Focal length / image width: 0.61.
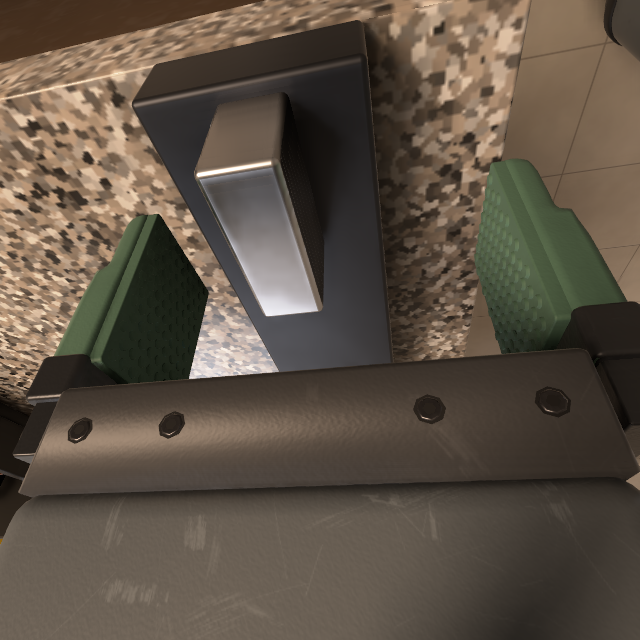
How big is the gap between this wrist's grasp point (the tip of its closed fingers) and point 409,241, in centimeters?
7.9

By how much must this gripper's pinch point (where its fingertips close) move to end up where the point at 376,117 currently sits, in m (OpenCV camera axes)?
(0.019, -0.048, 0.018)

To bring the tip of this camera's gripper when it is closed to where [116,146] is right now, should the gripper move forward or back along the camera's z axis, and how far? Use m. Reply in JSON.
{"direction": "forward", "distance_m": 0.029}

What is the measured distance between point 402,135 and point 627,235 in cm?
137.9

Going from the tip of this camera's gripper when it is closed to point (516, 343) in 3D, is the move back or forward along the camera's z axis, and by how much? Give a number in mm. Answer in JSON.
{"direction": "back", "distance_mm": 29}

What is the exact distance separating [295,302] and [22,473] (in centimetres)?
37.7

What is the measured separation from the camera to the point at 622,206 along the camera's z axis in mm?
1112

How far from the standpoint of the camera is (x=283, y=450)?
63 millimetres

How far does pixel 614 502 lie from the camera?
0.164 feet

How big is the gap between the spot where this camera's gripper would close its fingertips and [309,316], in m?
0.075

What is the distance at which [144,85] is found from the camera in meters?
0.123

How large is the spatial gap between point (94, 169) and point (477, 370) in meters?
0.172

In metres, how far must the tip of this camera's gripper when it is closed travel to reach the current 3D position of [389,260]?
0.084

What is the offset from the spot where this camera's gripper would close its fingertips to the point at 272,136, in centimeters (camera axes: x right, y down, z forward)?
(-1.4, -1.9, -2.9)

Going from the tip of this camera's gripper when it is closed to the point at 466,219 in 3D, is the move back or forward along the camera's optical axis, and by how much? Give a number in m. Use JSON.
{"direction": "forward", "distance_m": 0.055}

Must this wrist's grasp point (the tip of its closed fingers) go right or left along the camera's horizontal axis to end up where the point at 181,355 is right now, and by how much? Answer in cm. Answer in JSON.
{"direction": "left", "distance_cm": 4.5}

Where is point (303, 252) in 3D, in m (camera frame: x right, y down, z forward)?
(-0.005, -0.020, 0.118)

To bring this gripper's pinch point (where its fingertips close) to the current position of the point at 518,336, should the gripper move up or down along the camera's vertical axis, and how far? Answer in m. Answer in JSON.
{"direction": "down", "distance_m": 0.030}

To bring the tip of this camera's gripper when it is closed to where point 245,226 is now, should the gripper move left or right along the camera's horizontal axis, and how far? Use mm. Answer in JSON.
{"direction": "left", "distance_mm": 22}

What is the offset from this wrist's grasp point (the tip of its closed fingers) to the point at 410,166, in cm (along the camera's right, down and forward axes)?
(3.5, -3.6, 3.4)
